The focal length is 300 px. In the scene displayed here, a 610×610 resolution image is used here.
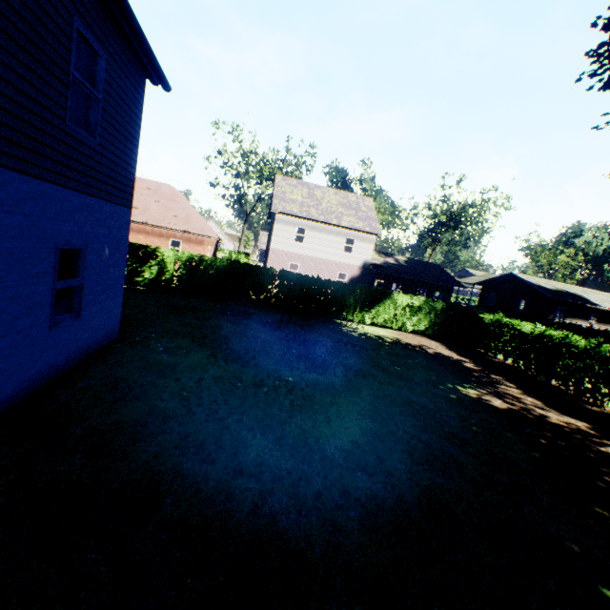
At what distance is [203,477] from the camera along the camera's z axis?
412 centimetres

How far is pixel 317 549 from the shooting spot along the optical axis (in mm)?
3426

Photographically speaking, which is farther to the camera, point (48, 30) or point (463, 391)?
point (463, 391)

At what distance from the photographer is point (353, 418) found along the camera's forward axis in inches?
259

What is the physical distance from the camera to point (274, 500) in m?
3.97

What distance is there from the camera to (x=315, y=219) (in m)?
29.2

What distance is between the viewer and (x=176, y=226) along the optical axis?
2753 cm

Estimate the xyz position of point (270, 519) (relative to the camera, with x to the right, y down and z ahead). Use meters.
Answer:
(-0.42, 2.59, 3.68)

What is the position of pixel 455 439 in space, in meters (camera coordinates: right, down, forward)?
(3.22, 2.89, 6.55)

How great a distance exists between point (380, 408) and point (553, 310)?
39.5 meters

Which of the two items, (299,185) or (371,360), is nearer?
(371,360)

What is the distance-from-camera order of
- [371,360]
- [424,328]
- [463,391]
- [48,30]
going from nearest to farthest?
[48,30], [463,391], [371,360], [424,328]

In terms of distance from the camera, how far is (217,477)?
13.7 ft

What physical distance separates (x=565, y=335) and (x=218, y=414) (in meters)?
13.3

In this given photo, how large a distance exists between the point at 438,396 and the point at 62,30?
432 inches

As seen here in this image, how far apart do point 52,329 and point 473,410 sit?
992cm

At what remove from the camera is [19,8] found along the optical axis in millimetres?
3727

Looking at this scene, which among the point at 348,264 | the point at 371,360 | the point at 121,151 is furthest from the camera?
the point at 348,264

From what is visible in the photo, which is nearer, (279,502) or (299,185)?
(279,502)

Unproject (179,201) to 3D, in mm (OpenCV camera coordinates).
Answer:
(-12309, -10156, 29953)

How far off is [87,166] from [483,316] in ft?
59.2

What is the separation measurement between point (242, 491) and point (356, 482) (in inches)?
68.2

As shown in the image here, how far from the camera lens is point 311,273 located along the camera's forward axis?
3027cm
